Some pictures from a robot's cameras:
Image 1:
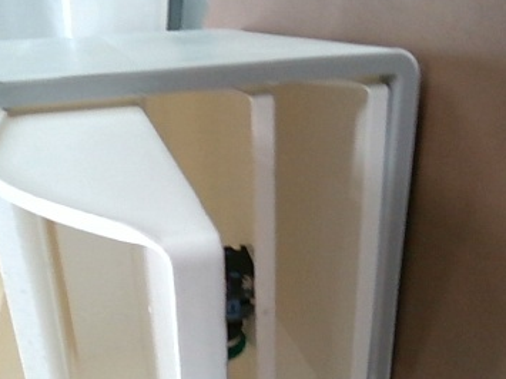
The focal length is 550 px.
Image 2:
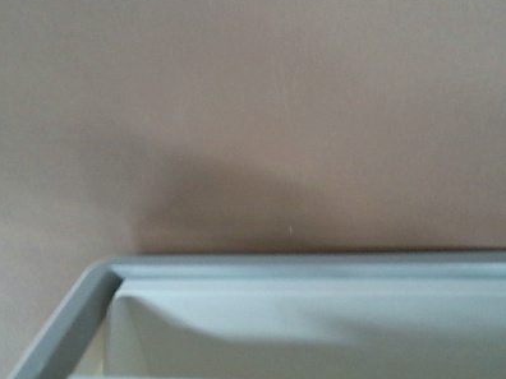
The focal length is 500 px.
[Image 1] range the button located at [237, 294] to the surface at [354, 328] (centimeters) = 8.0
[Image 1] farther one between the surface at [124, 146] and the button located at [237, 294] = button located at [237, 294]
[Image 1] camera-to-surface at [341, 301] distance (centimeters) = 36.9
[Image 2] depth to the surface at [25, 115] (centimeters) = 24.9
